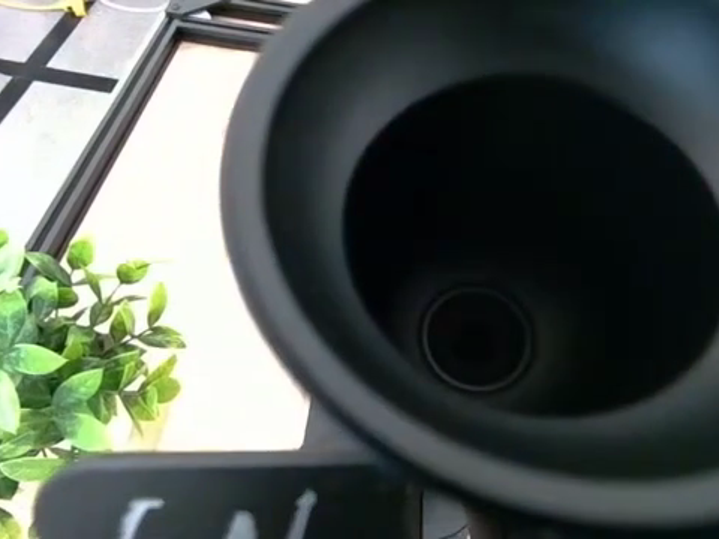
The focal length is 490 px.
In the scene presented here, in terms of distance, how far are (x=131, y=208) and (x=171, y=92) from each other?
15.2 centimetres

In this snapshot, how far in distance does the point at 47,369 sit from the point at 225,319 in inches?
7.06

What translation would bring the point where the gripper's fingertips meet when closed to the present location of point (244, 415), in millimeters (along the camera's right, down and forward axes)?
(-101, 87, 253)

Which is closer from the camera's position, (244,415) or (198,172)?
(244,415)

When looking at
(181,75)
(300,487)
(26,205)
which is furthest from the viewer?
(26,205)

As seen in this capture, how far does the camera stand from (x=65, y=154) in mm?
1562

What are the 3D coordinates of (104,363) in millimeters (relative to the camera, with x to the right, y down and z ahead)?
(-132, 49, 259)

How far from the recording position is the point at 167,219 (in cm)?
44.4

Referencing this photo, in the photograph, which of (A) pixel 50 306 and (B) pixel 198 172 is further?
(B) pixel 198 172

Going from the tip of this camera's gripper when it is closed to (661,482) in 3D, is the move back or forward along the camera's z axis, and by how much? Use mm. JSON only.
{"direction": "back", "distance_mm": 74}

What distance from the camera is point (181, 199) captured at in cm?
45.6

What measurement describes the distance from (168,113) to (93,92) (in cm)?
145.8

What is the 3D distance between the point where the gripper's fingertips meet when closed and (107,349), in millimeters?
222

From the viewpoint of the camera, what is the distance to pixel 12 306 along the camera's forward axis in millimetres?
231

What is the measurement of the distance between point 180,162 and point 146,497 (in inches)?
18.99

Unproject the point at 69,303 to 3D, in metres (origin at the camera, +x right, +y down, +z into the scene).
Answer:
(-0.165, 0.019, 0.288)

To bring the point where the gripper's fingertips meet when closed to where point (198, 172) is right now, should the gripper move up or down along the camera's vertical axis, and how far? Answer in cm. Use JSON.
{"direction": "up", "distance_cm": 11.2}

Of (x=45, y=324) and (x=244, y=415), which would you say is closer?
(x=45, y=324)

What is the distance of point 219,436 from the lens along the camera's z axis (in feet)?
1.160

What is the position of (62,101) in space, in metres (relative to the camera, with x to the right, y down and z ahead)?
(-0.986, -0.561, 1.677)

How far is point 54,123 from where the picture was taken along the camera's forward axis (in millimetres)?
1628

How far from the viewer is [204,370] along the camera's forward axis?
37.7cm

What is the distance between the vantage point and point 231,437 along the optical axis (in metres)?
0.353

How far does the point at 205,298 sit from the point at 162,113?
22.1 cm

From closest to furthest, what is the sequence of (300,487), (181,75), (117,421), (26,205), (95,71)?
(300,487) → (117,421) → (181,75) → (26,205) → (95,71)

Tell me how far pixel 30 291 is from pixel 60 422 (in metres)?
0.067

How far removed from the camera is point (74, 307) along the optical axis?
293 millimetres
